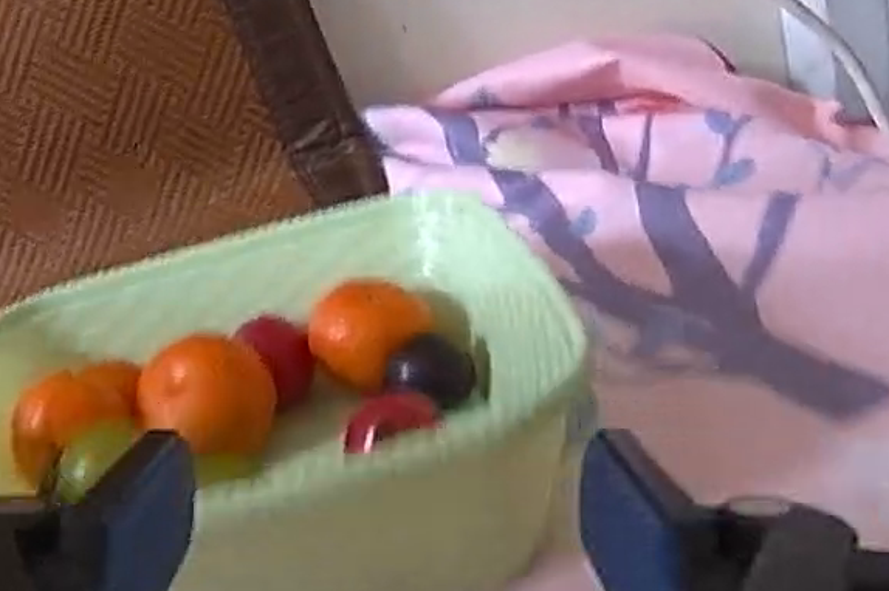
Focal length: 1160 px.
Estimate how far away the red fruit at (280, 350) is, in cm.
34.9
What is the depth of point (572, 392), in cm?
22.4
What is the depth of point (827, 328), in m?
0.314
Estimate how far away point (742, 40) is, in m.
0.582
